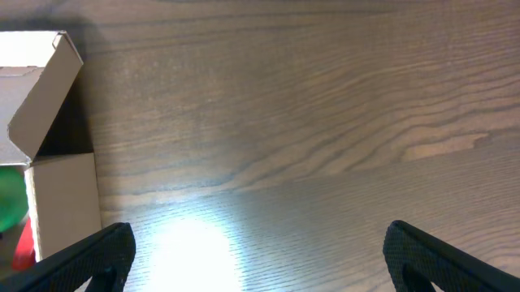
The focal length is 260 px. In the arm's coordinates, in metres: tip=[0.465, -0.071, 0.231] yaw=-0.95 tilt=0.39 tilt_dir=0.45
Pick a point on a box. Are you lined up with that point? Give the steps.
Box: pixel (57, 187)
Where the gripper would land: (244, 163)
Offset right in the image ≈ -0.185 m
Offset up in the image ≈ -0.016 m
Image right, in the arm's axes = (cos(yaw), sin(yaw)) = (cos(-0.95), sin(-0.95)) = (0.582, -0.813)
Image up, in the arm's axes = (-sin(yaw), cos(yaw)) = (0.813, 0.582)
Move = offset right × image right + offset up × image up = -0.185 × (0.582, -0.813) + (-0.016) × (0.813, 0.582) = (-0.121, 0.141) m
New position = tip + move = (0.465, -0.071) + (-0.121, 0.141) = (0.344, 0.070) m
Length of the move = √((-0.121)² + 0.141²) = 0.186 m
Lined up (within 0.02 m)? 0.186 ≥ 0.02, so no
